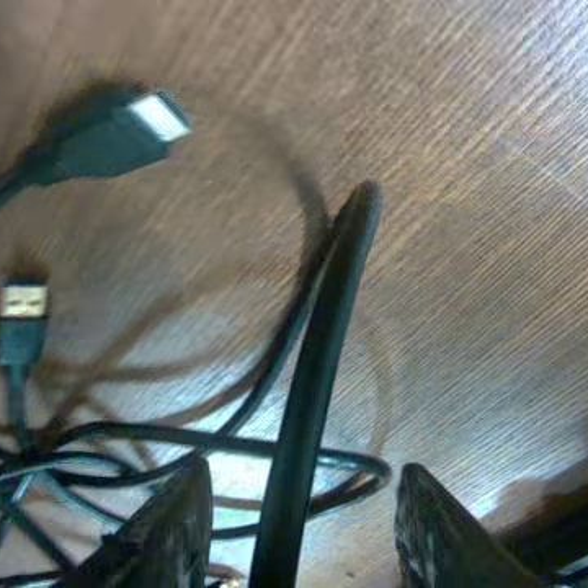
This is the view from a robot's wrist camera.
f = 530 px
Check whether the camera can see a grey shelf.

nope

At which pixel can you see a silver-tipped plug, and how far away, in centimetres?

(154,115), 13.7 cm

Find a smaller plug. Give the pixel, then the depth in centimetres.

(25,302), 17.9 cm

